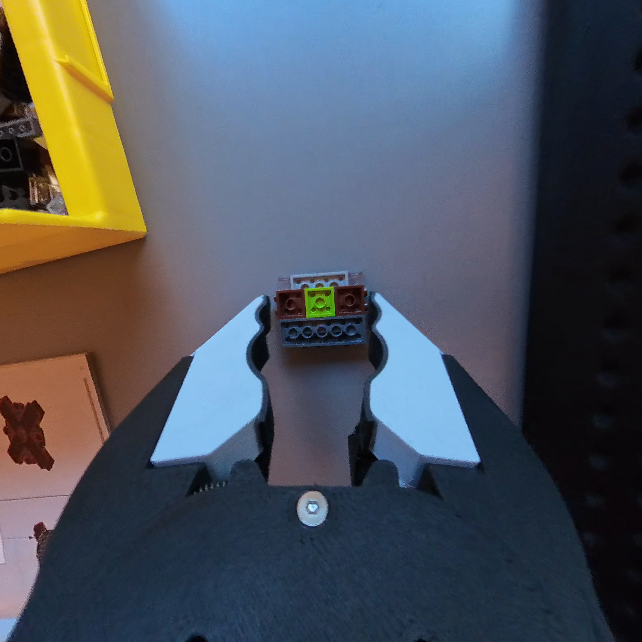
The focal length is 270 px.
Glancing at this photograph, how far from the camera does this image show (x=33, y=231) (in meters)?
0.100

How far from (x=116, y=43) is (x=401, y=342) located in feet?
0.715

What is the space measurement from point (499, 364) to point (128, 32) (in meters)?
0.273

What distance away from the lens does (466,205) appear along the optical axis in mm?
144

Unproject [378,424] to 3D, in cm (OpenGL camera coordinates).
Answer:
(1.5, -2.7, -7.0)

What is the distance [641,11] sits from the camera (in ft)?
0.357

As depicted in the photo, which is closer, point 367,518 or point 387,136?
point 367,518

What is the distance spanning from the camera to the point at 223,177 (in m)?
0.152

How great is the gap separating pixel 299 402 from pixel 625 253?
0.581 feet

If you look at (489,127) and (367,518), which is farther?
(489,127)

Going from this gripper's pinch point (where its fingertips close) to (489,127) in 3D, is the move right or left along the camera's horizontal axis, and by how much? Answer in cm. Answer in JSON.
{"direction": "right", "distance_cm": 8.7}

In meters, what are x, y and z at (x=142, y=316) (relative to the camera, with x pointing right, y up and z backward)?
(-0.111, 0.003, -0.168)

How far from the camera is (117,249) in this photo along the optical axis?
0.535ft

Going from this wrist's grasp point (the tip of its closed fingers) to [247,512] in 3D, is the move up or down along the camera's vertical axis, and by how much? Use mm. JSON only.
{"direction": "down", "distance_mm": 50}

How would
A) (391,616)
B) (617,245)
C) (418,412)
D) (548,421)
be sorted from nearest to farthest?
1. (391,616)
2. (418,412)
3. (617,245)
4. (548,421)

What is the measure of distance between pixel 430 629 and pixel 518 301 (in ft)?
0.506

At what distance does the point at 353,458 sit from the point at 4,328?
0.241m

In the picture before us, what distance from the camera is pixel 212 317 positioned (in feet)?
0.538

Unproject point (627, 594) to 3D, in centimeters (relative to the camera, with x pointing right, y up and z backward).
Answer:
(16.2, -14.5, -14.2)

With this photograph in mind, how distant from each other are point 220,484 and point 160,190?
16.1 centimetres

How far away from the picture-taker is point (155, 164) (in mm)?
154

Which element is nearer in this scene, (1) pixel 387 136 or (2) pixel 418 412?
(2) pixel 418 412

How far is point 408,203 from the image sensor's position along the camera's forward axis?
0.146m

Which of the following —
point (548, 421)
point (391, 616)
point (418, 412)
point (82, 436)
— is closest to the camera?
point (391, 616)

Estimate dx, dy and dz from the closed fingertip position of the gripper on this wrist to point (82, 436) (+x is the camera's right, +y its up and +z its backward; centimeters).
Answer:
(-16.0, -9.2, -2.9)

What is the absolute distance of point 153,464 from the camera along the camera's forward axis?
0.202 feet

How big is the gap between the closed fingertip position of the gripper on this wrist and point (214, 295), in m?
0.064
